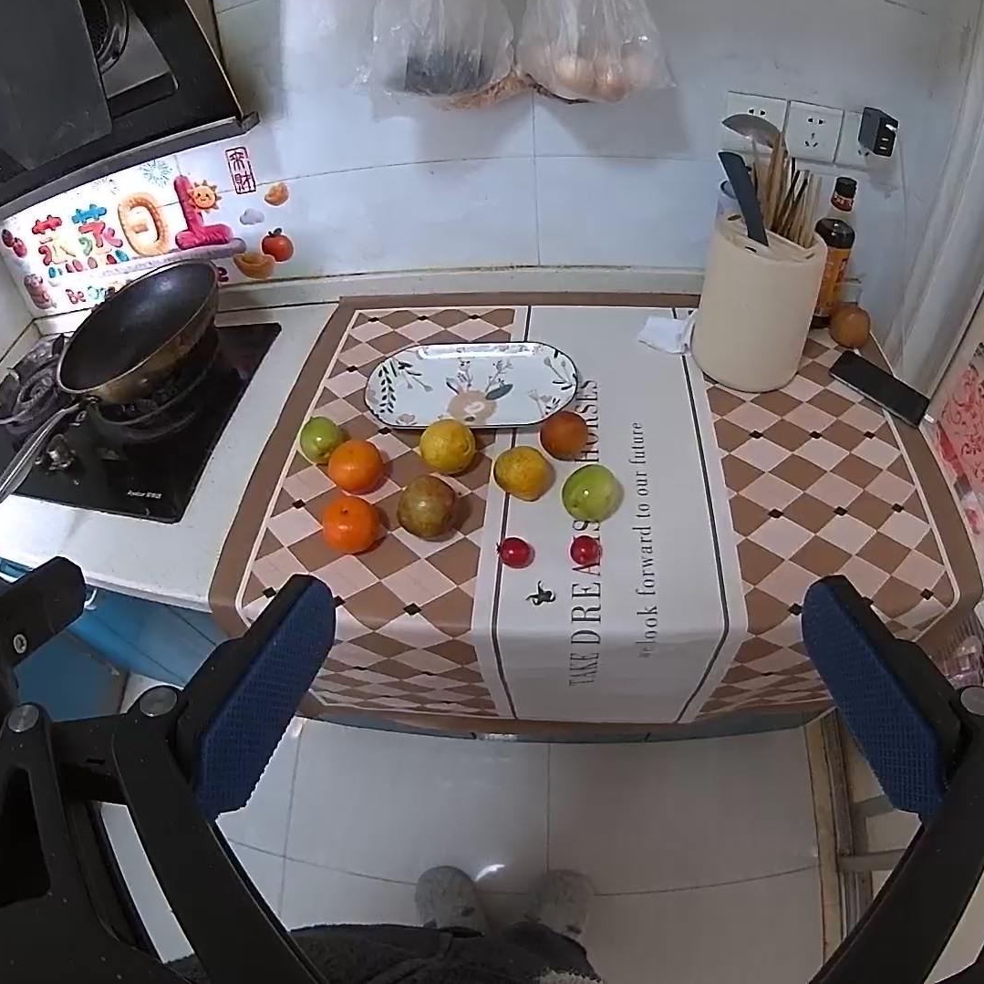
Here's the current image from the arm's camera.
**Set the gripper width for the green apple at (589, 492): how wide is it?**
2.4 inches.

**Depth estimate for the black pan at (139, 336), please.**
28.9 inches.

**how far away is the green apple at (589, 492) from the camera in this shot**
22.7 inches.

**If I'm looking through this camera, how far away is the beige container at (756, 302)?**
25.4 inches.

